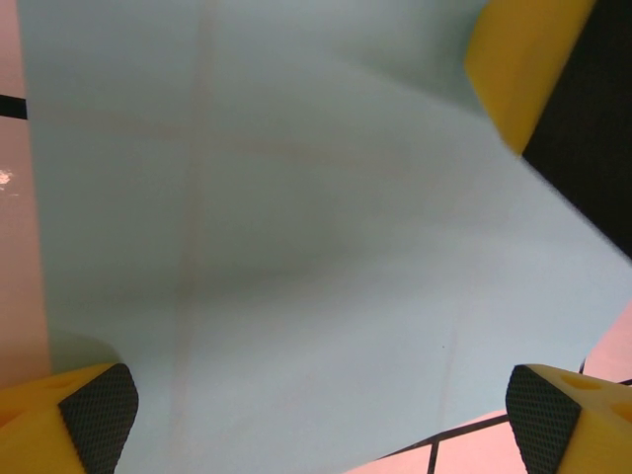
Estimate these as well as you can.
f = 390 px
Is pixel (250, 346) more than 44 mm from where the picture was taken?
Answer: yes
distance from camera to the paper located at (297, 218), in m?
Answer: 0.109 m
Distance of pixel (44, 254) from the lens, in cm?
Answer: 8.2 cm
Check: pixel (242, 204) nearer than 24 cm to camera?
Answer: yes
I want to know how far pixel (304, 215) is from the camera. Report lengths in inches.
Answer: 4.3 in
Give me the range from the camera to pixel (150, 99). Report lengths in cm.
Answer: 8.7 cm
